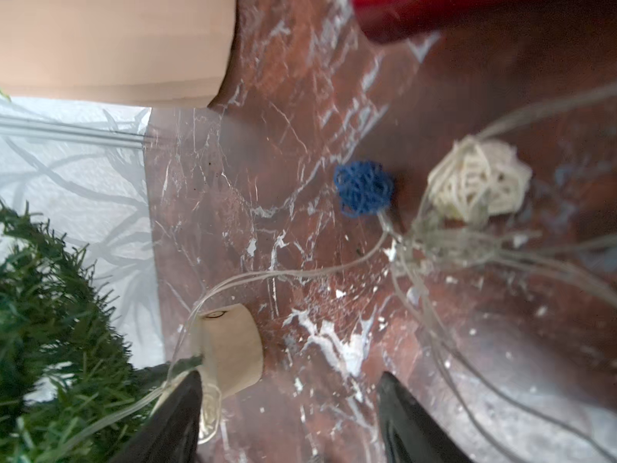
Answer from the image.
How far in front of the end effector tip, along its axis, is the blue ball (centimetres)? Just the number.
5.9

In image terms, is the blue ball left of the end effector? (yes/no)
No.

how about the blue ball, up or down from the tool axis in the gripper cam?
up

